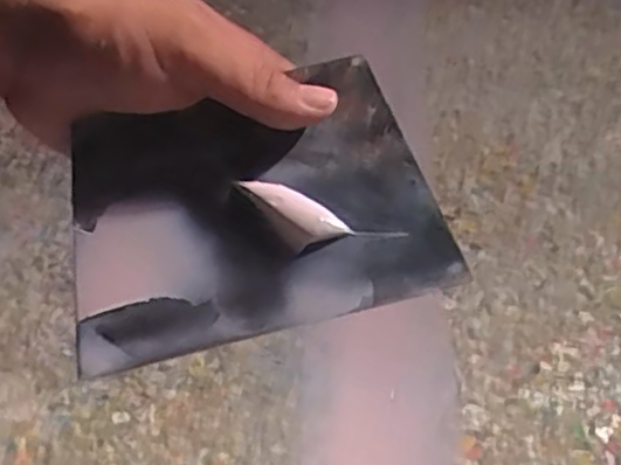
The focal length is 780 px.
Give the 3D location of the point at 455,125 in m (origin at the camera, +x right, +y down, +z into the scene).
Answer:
(0.137, -0.101, 0.733)

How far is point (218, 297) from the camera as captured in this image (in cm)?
29.6

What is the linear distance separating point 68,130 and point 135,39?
0.06 metres

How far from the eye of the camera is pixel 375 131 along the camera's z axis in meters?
0.30

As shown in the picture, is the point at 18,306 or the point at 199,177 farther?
the point at 18,306

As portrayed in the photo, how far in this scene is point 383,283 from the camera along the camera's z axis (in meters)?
0.30

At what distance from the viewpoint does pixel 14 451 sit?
0.52 m

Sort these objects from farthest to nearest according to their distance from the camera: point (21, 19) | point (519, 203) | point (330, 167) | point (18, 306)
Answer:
point (519, 203)
point (18, 306)
point (330, 167)
point (21, 19)

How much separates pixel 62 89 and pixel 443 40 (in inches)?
24.08

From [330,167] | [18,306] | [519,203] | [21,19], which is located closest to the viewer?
[21,19]

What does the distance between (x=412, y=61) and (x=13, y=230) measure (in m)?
0.41

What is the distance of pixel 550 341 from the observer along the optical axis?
59.2 cm

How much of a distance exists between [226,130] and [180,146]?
0.063 ft

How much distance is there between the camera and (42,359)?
1.835 ft

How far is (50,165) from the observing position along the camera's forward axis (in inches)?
26.72

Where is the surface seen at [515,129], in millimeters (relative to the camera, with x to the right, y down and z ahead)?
(194, -98, 735)

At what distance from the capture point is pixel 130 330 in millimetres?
292

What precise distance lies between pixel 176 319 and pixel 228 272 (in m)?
0.03

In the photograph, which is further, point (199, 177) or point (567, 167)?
point (567, 167)

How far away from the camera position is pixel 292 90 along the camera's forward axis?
0.29 meters

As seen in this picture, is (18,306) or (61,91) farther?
(18,306)

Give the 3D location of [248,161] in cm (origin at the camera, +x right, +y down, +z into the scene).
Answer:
(-2.4, -2.8, 30.5)
